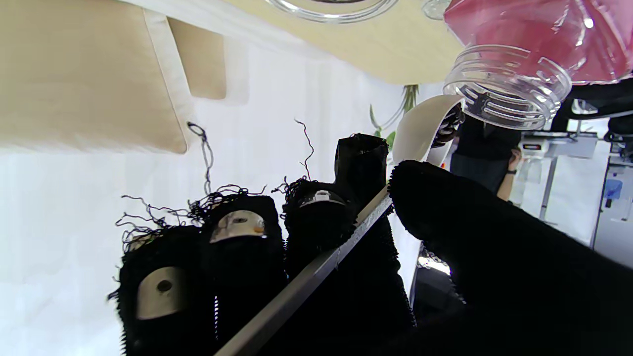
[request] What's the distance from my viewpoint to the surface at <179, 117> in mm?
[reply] 430
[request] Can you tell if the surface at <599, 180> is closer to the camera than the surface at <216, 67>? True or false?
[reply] False
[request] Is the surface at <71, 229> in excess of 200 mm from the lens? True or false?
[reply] True
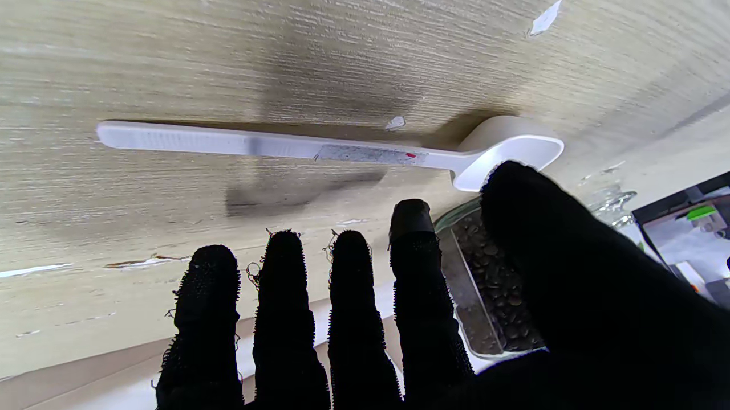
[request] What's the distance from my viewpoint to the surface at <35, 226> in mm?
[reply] 118
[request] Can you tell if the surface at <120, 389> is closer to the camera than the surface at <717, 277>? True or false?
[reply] True
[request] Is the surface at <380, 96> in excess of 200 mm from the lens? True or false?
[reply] False
